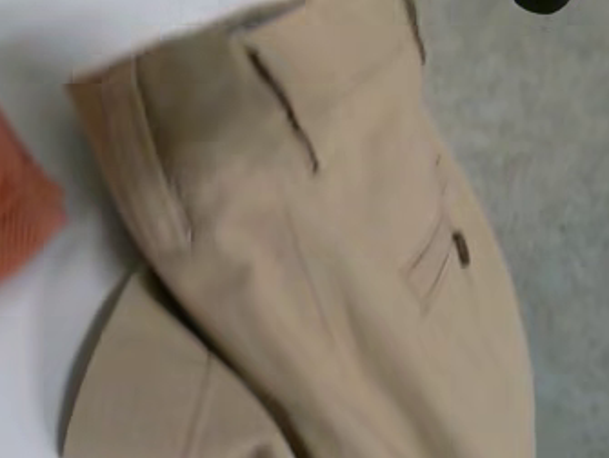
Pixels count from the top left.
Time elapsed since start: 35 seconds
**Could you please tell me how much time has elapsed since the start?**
35 seconds

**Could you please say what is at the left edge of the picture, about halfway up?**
It is part of a reddish-orange item that looks like fabric.

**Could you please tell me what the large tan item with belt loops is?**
A pair of trousers

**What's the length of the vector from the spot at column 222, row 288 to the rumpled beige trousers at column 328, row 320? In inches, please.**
Approx. 1.5 inches

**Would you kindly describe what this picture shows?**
A pair of tan trousers lies across a white surface, with a reddish-orange item at the left and a mottled grey surface at the right.

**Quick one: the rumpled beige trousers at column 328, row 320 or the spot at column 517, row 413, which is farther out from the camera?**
The spot at column 517, row 413

